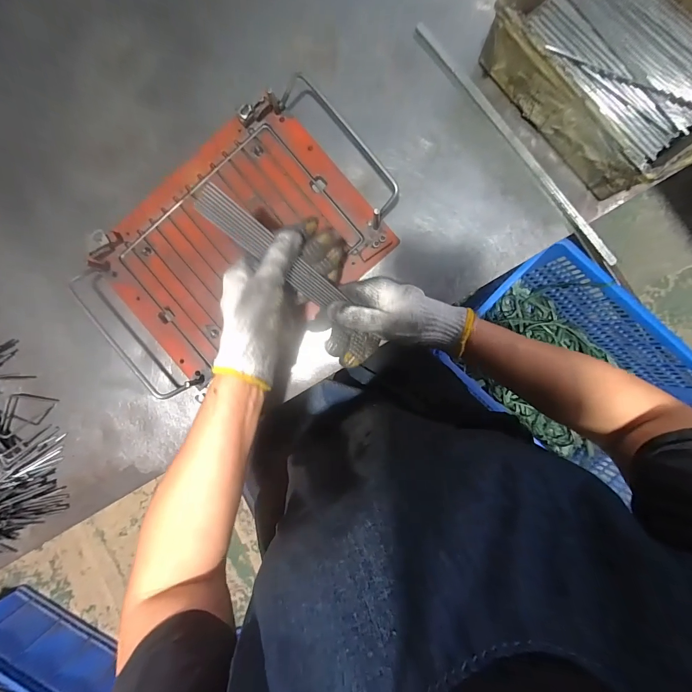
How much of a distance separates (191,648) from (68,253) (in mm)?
446

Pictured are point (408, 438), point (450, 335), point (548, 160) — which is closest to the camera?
point (408, 438)

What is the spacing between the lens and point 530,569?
0.186m

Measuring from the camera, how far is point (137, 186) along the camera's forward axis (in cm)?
43.5

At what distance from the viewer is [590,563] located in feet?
0.585

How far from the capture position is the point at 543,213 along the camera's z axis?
0.405 meters

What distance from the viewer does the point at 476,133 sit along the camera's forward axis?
0.406 metres

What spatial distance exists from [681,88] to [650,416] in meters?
0.340

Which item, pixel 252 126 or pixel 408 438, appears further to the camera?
pixel 252 126

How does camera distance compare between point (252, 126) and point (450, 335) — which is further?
point (252, 126)

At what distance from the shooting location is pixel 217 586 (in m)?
0.294

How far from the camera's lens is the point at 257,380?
12.07 inches

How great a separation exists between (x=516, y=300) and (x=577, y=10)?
765mm

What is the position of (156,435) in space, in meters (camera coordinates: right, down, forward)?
(-0.245, 0.115, 0.443)

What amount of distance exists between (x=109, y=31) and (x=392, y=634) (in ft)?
2.208

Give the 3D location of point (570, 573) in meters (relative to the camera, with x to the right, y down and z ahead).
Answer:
(0.116, 0.118, 0.178)

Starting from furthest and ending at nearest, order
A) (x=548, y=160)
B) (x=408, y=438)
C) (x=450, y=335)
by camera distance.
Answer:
(x=548, y=160), (x=450, y=335), (x=408, y=438)

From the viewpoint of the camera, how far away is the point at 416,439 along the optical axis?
295mm

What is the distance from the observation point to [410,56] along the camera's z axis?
40.8 cm

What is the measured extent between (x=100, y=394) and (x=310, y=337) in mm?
279

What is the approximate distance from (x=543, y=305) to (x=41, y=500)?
1.193 m

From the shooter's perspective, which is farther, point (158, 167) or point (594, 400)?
point (158, 167)

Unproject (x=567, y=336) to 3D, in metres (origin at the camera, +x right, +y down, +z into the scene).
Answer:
(0.657, -0.027, 1.018)
